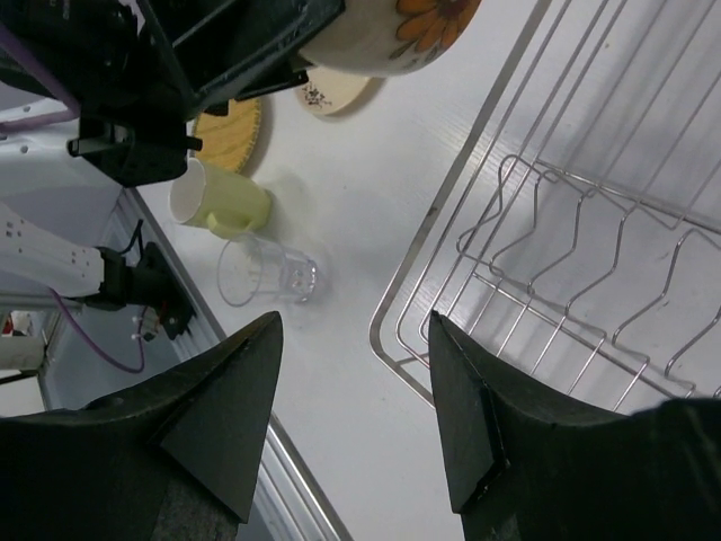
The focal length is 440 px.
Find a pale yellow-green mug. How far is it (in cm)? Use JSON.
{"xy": [216, 200], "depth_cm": 53.1}
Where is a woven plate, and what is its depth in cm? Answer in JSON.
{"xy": [229, 135], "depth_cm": 68.2}
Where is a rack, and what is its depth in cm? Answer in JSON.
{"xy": [567, 242], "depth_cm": 36.6}
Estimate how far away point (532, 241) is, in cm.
38.4
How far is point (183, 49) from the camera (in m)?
0.186
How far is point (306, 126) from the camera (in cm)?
58.7
